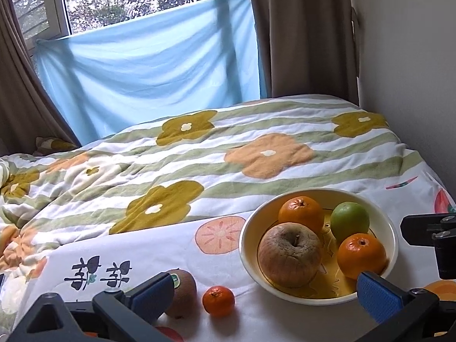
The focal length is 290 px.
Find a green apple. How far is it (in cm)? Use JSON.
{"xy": [348, 219], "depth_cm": 35.3}
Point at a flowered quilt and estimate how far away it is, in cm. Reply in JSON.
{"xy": [208, 163], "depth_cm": 94.2}
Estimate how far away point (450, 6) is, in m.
0.595
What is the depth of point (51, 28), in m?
1.054
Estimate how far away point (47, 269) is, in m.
0.393
